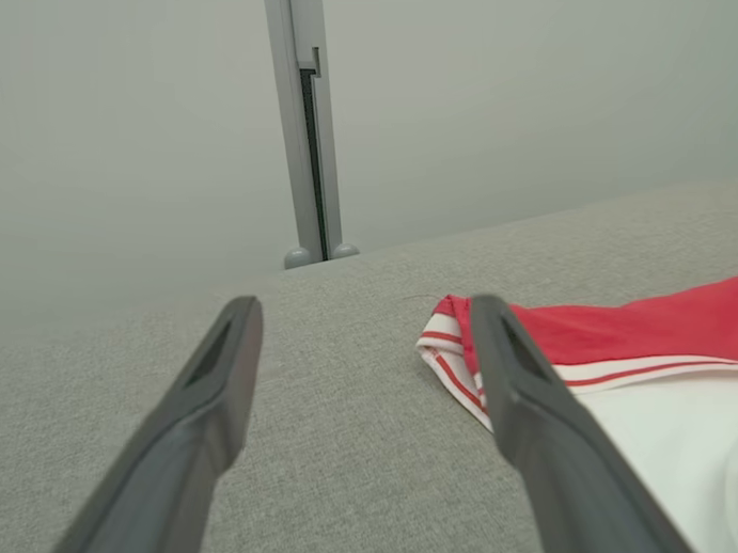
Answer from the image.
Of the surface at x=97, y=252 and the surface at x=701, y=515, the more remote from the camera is the surface at x=97, y=252.
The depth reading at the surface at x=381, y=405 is 260 millimetres.
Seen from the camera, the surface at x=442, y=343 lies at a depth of 268 millimetres.
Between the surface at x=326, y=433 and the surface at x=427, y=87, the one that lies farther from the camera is the surface at x=427, y=87.
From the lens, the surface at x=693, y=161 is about 853 millimetres away.
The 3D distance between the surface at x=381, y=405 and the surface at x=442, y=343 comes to 44 millimetres.
